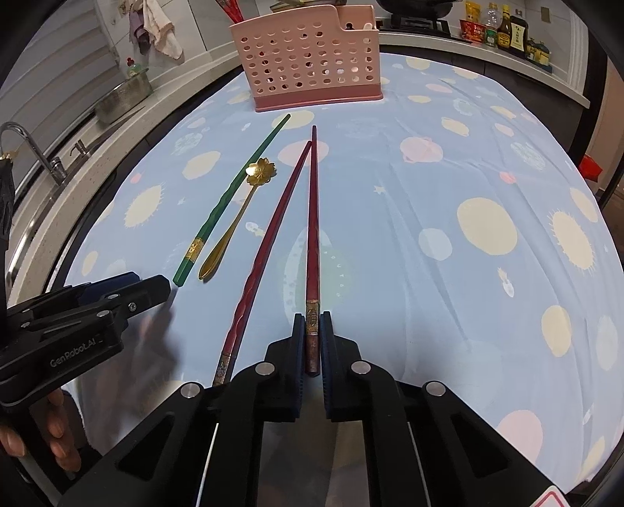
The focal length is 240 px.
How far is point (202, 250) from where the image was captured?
0.556 ft

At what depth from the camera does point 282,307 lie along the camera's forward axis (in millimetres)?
134

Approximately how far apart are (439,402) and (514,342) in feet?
0.283

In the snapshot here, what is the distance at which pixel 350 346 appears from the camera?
9.2 cm

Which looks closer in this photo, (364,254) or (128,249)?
(364,254)

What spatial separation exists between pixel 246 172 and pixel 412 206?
14.8cm

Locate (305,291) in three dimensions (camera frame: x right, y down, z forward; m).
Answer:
(-0.004, 0.017, 0.137)

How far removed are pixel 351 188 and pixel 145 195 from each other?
0.797ft

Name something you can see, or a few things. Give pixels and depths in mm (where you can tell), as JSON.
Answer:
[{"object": "tap", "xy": [40, 155]}, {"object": "red chopstick", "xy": [312, 218], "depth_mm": 165}]

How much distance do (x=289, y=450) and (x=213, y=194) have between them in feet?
0.677

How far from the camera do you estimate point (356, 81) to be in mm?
248

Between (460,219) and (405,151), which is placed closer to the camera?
(460,219)

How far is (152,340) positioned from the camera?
0.135m

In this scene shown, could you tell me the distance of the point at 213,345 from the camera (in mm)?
128

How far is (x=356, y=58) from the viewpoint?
0.718ft

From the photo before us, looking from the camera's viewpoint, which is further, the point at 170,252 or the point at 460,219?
the point at 170,252

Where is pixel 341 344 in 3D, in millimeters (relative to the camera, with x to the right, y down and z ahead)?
(11, 33, 93)

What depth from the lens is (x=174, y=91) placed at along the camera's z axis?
14.64 inches
